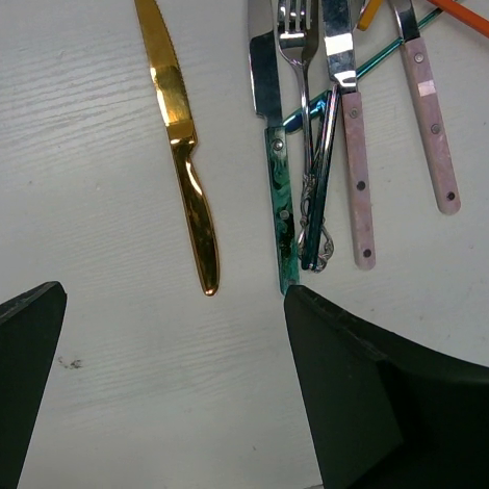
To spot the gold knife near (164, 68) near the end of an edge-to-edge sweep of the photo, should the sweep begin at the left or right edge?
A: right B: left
A
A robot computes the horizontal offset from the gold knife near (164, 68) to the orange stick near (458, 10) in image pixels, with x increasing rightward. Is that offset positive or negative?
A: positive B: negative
A
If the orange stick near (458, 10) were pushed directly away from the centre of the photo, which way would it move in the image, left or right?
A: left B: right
B
